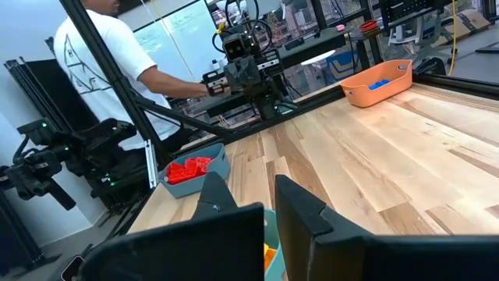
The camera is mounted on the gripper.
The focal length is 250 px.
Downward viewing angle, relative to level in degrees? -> 19°
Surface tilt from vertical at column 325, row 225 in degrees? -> 64°
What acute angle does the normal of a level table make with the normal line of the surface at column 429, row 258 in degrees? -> 76°
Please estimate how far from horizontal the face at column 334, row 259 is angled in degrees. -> 63°
